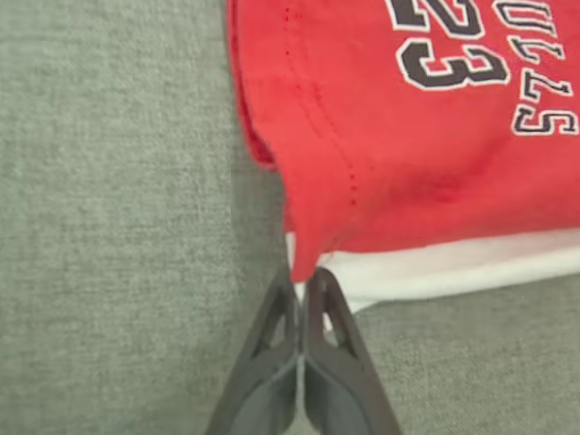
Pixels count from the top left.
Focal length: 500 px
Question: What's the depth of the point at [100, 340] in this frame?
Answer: I'd estimate 8.7 cm.

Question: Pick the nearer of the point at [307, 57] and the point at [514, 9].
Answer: It's the point at [307, 57].

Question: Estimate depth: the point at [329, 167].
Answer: 10.3 cm.

